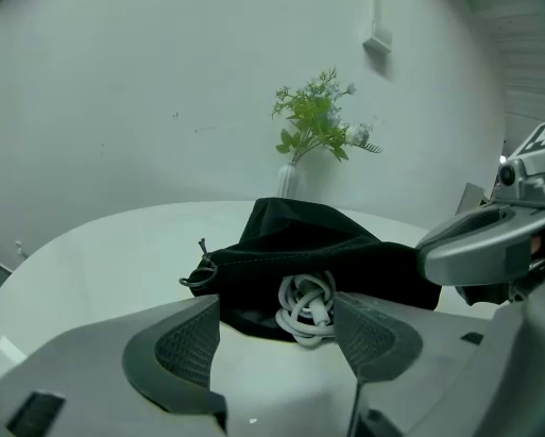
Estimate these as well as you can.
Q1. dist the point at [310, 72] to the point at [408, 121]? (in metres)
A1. ~0.42 m

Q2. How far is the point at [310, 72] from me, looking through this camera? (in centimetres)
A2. 34 cm or so.

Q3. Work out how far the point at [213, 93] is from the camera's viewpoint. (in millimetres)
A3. The point at [213, 93] sits about 330 mm away.

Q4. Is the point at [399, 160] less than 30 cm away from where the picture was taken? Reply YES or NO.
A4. NO

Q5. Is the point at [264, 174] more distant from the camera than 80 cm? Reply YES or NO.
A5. NO

